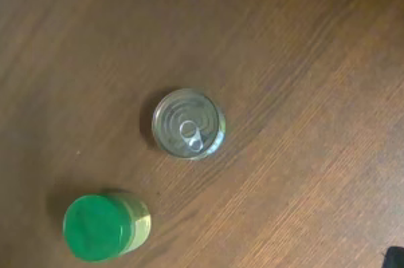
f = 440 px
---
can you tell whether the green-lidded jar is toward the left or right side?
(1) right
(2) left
2
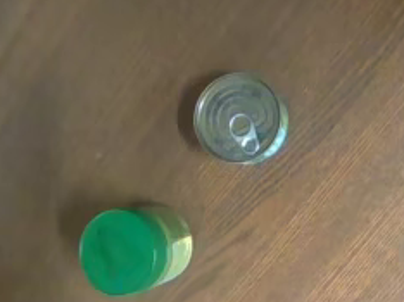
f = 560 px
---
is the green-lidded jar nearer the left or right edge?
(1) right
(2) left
2
